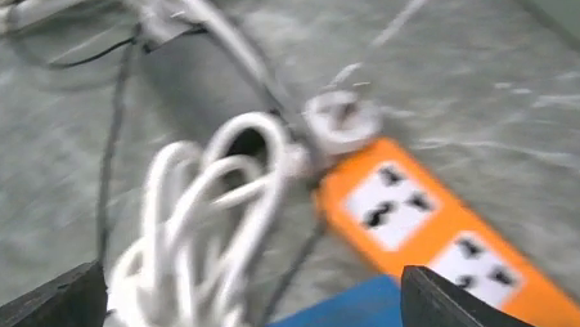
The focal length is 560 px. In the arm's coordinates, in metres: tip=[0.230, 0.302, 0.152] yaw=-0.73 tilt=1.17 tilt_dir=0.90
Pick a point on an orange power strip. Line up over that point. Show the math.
Orange power strip: pixel (395, 213)
Going straight down, the gripper lands at: (289, 312)
Offset right in the picture ≈ 0.047 m
Offset up in the picture ≈ 0.049 m
Picture right, in the arm's axes = (cos(yaw), sin(yaw)) = (cos(-0.73), sin(-0.73)) = (0.745, -0.667)
Picture up, in the arm's axes = (-sin(yaw), cos(yaw)) = (0.667, 0.745)
Move = offset right * picture right + offset up * picture up = 0.047 * (0.745, -0.667) + 0.049 * (0.667, 0.745) = (0.068, 0.005) m
New position = tip + move = (0.230, 0.302) + (0.068, 0.005) = (0.298, 0.307) m
Length of the move = sqrt(0.068^2 + 0.005^2) = 0.068 m
Lined up already (within 0.02 m)? 0.068 >= 0.02, so no
